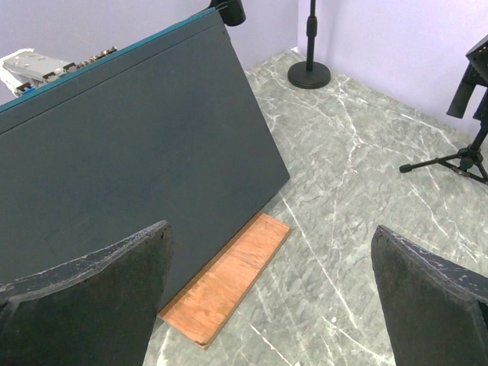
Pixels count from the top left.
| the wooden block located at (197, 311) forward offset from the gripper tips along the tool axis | 8 centimeters |
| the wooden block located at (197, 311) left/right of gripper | left |
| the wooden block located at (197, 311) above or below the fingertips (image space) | below |
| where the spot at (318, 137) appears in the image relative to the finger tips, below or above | above |
